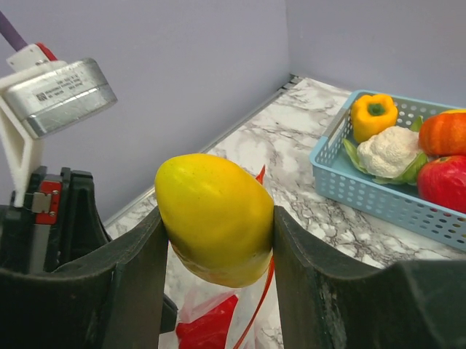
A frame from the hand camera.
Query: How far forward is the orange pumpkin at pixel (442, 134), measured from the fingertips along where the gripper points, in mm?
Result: 191 millimeters forward.
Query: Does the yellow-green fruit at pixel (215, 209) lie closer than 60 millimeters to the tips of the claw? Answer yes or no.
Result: yes
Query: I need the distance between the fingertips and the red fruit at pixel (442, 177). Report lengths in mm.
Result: 329 millimeters in a straight line.
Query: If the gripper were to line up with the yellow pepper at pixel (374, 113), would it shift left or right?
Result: Looks like right.
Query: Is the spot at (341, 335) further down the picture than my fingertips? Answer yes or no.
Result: Yes.
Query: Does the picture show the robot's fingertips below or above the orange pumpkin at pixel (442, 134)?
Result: The robot's fingertips appear below the orange pumpkin at pixel (442, 134) in the picture.
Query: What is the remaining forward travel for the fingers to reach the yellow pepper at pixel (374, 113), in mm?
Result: About 308 millimeters along the axis.
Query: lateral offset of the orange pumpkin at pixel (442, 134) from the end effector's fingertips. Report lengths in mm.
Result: About 273 millimeters right.
